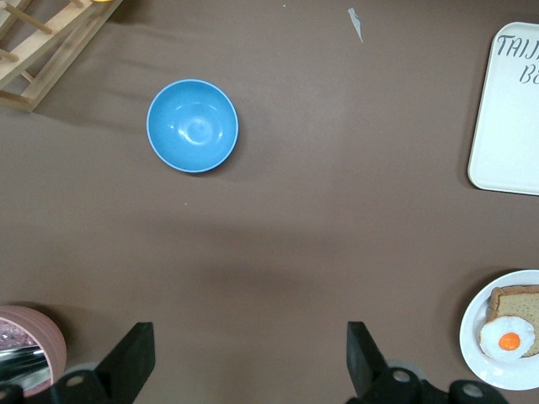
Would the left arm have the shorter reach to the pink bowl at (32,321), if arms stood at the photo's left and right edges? yes
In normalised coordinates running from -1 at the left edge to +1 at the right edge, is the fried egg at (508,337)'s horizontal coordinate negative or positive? positive
